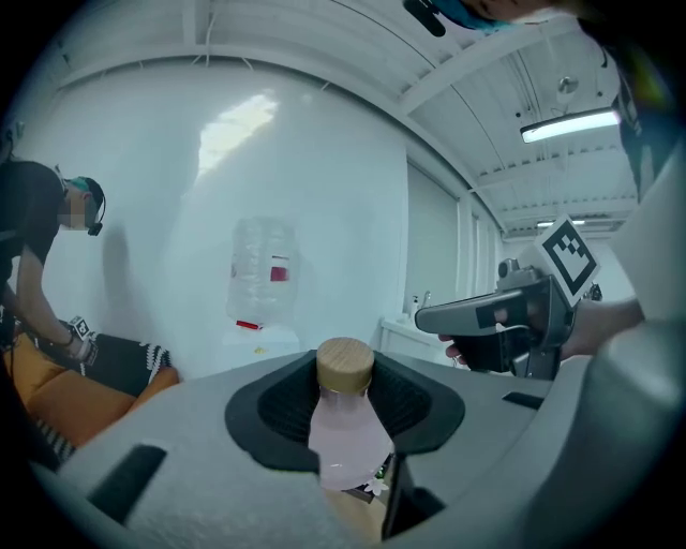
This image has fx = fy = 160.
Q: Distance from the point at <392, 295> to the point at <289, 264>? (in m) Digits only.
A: 0.914
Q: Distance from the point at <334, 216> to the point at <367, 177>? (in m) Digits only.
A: 0.476
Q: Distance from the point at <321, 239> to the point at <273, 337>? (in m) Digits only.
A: 0.636
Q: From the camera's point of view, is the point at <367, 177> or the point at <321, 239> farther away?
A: point at <367, 177>
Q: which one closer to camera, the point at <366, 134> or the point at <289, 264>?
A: point at <289, 264>
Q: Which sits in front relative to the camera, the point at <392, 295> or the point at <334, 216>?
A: point at <334, 216>
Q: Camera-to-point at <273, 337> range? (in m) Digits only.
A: 0.609
